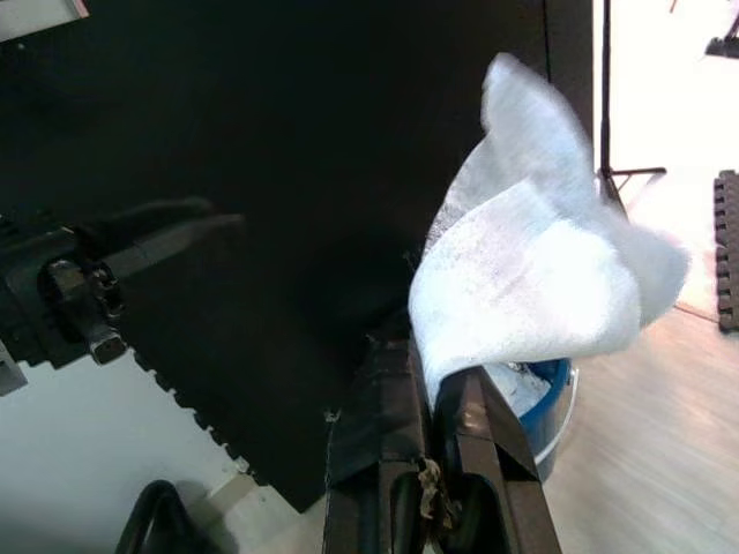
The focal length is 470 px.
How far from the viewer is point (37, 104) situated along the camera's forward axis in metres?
0.37

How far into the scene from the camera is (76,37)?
37.4cm

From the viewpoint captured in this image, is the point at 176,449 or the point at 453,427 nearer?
the point at 453,427

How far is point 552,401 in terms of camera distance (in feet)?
1.93

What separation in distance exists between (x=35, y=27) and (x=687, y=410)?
1006 millimetres

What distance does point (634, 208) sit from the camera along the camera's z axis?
119.6 centimetres

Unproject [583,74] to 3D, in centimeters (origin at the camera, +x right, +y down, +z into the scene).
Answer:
(40.3, -37.1, 88.2)

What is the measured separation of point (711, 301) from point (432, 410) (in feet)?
3.56

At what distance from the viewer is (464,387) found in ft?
0.25

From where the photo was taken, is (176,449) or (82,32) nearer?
(82,32)

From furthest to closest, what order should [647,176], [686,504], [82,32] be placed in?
[647,176], [686,504], [82,32]

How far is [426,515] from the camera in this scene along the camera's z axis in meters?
0.06

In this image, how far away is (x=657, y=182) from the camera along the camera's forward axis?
4.057ft

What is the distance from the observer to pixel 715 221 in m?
1.07

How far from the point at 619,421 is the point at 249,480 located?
0.70 metres

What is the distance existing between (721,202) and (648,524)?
0.80m

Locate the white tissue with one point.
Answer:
(543, 289)

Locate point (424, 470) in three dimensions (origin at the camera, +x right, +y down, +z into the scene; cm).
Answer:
(0.7, 2.8, 6.4)
